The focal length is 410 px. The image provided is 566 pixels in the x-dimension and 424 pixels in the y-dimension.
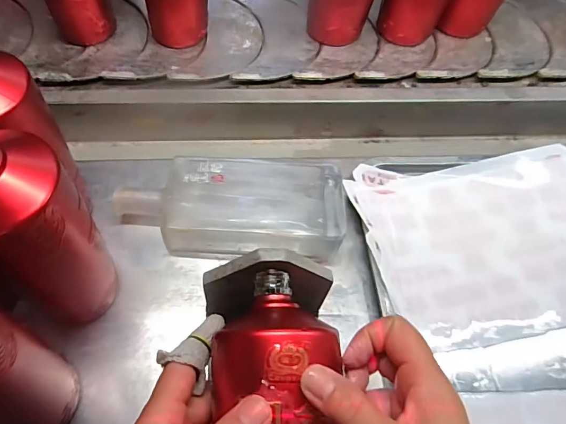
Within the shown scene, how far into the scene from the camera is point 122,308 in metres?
0.378

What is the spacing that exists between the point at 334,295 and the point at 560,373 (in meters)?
0.200

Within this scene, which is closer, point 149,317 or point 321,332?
point 321,332

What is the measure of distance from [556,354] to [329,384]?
0.290 m

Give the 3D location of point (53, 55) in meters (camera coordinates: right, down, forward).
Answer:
(-0.292, -0.199, 0.494)

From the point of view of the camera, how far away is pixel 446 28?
1.916 feet

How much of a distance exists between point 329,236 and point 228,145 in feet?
0.677

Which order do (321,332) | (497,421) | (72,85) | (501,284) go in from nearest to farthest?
1. (321,332)
2. (497,421)
3. (501,284)
4. (72,85)

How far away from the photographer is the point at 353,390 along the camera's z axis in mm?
218

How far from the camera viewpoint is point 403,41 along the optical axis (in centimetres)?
56.2

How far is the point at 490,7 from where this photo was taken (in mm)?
559

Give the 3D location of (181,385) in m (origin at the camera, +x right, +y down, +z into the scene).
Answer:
(-0.063, 0.106, 0.248)

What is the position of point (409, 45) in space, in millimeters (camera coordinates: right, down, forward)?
(163, -220, 569)

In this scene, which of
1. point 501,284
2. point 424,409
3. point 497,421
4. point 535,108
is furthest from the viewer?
point 535,108

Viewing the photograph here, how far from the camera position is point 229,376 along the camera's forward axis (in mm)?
247

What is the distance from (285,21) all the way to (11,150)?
0.441m

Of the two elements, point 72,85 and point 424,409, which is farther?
point 72,85

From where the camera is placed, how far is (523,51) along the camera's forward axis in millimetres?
584

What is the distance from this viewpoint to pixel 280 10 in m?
0.598

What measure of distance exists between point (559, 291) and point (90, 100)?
1.755 feet

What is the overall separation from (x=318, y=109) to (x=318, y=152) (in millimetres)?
58

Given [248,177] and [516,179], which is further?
[516,179]

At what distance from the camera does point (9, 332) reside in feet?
0.728
